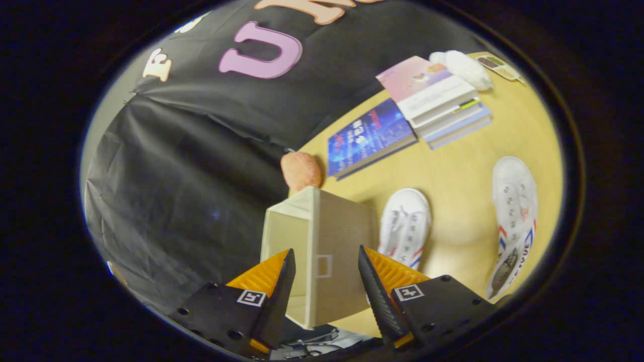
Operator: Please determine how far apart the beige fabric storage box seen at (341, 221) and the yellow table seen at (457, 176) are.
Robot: 0.226 m
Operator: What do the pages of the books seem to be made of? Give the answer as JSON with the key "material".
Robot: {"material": "paper"}
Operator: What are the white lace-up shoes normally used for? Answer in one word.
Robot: Walking
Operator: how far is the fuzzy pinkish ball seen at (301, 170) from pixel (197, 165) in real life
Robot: 0.538 m
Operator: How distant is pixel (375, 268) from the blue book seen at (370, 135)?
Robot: 0.367 m
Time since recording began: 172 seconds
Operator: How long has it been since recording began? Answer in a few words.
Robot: 172 seconds
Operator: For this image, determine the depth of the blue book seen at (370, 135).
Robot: 0.386 m
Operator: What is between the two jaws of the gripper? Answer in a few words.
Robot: A pale, open box
